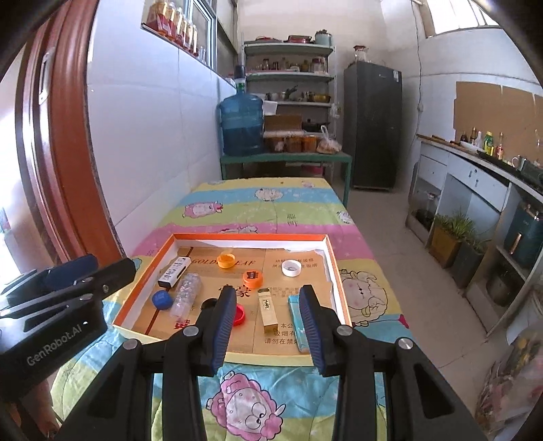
Q: How much deeper does the point at [325, 204] sit in the image than the gold pack located at [267, 309], in mm?
A: approx. 318 millimetres
Q: Say the depth of the point at [112, 186]. (in mm)
A: approx. 325 millimetres
Q: Camera distance of the point at [256, 174], in mm?
A: approx. 1995 millimetres
Q: Now determine: the point at [416, 111] or the point at [148, 195], which is farther from the camera?
A: the point at [416, 111]
Q: Can you tell how far the point at [273, 340] is from the camera, in mm?
A: approx. 231 millimetres
Q: Measure the straight-line distance from the gold pack located at [267, 309] to the point at [148, 195]. (in mm)
A: approx. 428 millimetres
